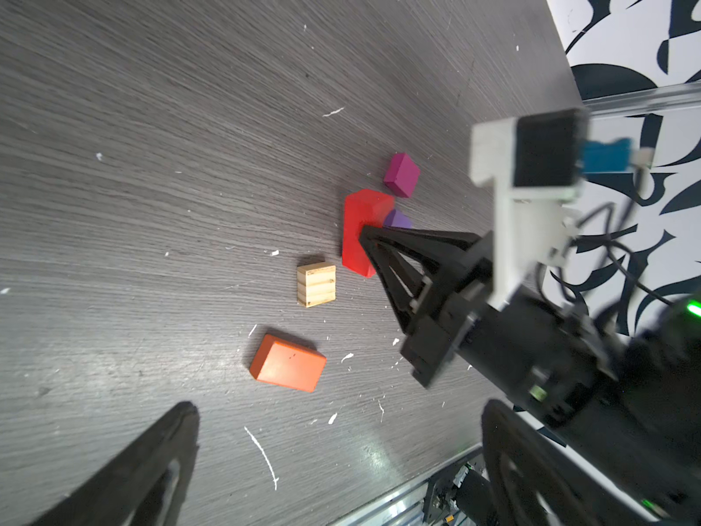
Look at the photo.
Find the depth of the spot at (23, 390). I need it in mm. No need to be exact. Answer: Its depth is about 143 mm.
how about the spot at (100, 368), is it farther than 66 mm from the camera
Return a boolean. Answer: True
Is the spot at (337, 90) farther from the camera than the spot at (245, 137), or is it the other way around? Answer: The spot at (337, 90), it's more distant.
